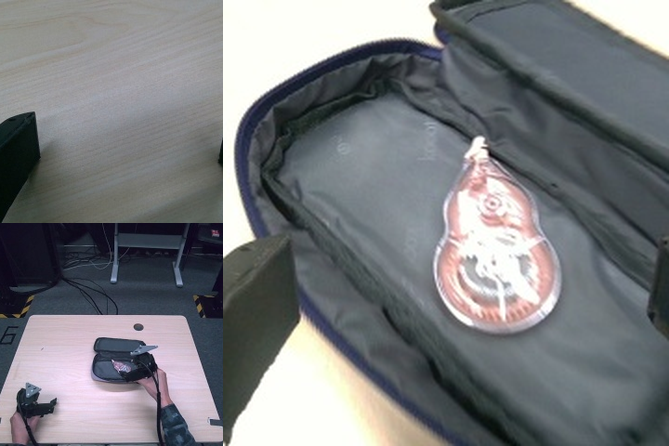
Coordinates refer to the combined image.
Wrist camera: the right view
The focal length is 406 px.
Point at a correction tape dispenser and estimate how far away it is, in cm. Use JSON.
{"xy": [495, 251], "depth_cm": 18.5}
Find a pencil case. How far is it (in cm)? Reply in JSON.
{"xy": [565, 231], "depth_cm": 19.1}
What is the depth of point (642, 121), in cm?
17.6
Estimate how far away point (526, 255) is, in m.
0.185
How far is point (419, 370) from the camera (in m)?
0.151
